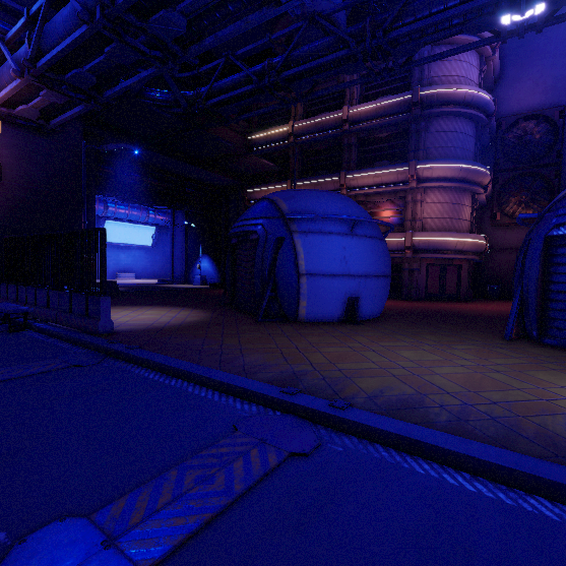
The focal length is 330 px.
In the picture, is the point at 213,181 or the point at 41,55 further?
the point at 213,181

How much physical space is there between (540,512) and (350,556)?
1745mm

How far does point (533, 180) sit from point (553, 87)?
7.01 m

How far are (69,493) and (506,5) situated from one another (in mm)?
16300

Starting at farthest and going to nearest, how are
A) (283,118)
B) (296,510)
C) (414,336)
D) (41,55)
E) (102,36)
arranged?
(283,118) > (41,55) > (102,36) > (414,336) > (296,510)

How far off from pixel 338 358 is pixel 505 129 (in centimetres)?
2802

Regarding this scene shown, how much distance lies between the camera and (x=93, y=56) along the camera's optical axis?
11545 millimetres

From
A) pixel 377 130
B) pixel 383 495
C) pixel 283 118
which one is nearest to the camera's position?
pixel 383 495

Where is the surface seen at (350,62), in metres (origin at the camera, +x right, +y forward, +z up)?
(2.92, 14.08, 9.53)

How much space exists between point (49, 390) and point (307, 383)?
158 inches

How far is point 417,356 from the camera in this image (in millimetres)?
7234

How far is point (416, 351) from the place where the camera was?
7705 mm

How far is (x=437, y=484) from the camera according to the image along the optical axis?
9.82 feet

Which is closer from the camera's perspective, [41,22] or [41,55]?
[41,22]

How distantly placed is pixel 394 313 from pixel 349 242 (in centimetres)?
505

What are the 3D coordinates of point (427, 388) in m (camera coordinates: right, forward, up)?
(2.35, 5.19, -1.72)

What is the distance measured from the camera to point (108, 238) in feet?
131

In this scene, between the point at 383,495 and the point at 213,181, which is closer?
the point at 383,495

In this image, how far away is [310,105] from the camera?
27.2 metres

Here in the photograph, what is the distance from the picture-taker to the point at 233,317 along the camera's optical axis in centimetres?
1229

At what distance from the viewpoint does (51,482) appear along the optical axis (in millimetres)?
2980

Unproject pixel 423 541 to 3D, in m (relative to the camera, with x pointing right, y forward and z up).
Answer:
(1.04, 2.35, -1.91)

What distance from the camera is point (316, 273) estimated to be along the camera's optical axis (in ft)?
36.8
